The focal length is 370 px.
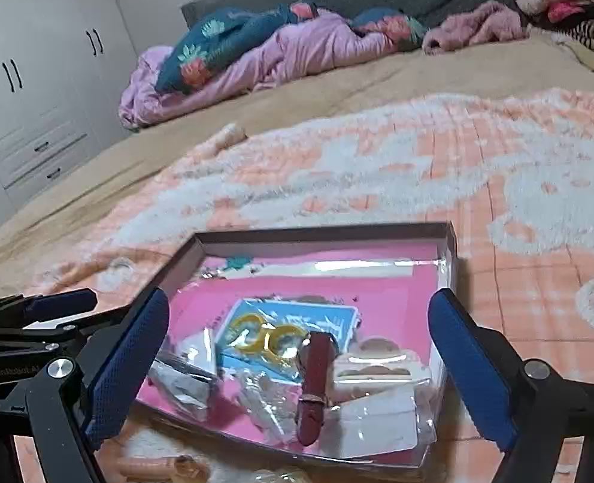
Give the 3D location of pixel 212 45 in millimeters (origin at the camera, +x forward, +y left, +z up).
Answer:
(1423, 379, 854)

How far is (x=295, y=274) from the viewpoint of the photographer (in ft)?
1.25

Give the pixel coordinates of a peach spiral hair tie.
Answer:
[164,467]

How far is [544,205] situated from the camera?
0.34 meters

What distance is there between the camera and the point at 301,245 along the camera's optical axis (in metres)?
0.40

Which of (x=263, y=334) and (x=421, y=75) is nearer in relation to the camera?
(x=263, y=334)

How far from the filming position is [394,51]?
4.374 feet

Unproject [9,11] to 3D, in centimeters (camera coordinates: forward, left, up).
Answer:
(151.4, 195.3, 145.0)

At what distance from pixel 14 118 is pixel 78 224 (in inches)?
69.94

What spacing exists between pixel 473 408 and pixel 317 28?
5.152ft

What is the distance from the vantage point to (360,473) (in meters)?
0.18

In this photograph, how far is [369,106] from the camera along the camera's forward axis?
82.7 centimetres

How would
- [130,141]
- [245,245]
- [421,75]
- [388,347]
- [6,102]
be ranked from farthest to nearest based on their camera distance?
[6,102]
[130,141]
[421,75]
[245,245]
[388,347]

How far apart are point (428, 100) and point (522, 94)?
0.21m

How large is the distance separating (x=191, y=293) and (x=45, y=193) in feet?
4.03

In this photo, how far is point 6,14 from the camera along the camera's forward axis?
4.933ft

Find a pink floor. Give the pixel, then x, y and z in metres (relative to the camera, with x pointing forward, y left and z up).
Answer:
(398, 299), at (0.310, -0.088, -0.052)

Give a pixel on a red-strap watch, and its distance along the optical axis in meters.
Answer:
[314,380], 0.223 meters

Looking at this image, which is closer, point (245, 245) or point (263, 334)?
point (263, 334)

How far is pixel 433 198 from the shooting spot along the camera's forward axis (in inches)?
16.55
